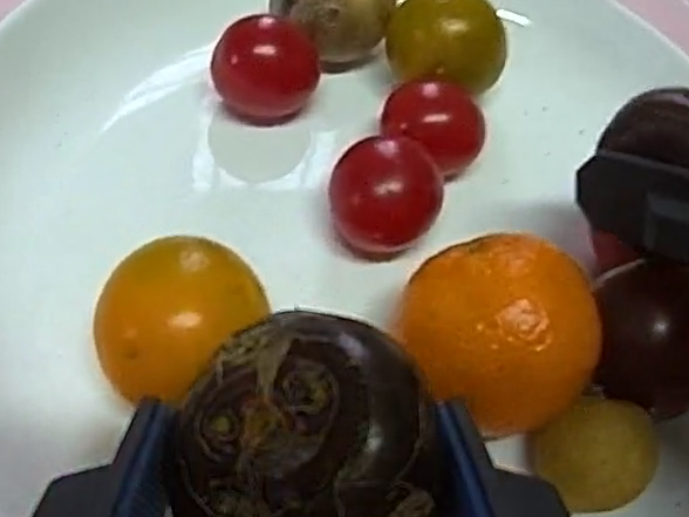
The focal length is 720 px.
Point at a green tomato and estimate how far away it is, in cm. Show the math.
Position in the image: (443, 38)
Opposite edges: (388, 25), (506, 48)
Apparent span = √((506 - 388)² + (48 - 25)²) = 120 px
Real span ≈ 3.8 cm
Distance = focal length × real span / apparent span = 720 × 3.8 / 120 = 22.8 cm
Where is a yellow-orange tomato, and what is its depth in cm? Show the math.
Position in the image: (176, 313)
Opposite edges: (105, 377), (231, 251)
Apparent span = √((231 - 105)² + (377 - 251)²) = 178 px
Real span ≈ 3.8 cm
Distance = focal length × real span / apparent span = 720 × 3.8 / 178 = 15.4 cm
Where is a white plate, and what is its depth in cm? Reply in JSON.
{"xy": [18, 143], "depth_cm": 19.2}
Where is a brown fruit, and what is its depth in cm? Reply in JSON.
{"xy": [331, 7], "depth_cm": 21.9}
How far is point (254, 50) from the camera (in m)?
0.203
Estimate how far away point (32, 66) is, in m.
0.200
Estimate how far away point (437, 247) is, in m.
0.200
